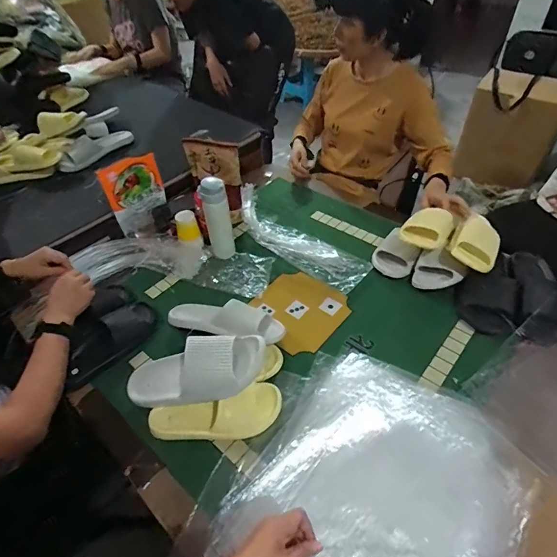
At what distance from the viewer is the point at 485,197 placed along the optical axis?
1863 mm

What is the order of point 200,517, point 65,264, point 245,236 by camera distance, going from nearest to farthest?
point 200,517
point 65,264
point 245,236

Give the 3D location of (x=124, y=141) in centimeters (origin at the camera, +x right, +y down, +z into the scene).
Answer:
(-51.1, -45.6, 126.7)

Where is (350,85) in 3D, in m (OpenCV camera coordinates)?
(0.219, -0.589, 1.184)

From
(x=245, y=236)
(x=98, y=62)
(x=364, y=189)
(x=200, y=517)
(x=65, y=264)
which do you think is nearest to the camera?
(x=200, y=517)

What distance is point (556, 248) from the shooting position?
134.5cm

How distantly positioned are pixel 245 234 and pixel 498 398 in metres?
0.713

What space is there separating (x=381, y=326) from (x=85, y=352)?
643mm

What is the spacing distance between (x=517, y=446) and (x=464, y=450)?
91 mm

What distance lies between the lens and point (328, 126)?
1.276 metres

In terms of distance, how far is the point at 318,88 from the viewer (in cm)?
124.7

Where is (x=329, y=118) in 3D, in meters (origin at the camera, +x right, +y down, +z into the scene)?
(0.168, -0.527, 1.272)

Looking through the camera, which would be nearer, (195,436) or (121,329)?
(195,436)

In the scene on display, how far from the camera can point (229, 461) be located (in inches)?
26.12

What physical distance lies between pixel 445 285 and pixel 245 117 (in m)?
1.317

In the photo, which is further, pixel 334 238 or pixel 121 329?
pixel 334 238

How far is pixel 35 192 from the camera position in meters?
1.100

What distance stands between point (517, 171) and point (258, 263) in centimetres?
167.2

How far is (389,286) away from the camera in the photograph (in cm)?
92.0

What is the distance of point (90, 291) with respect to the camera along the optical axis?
0.830m

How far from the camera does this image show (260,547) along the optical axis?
44.5 centimetres

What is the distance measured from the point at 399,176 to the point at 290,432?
0.961 metres

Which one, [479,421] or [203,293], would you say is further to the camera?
[203,293]
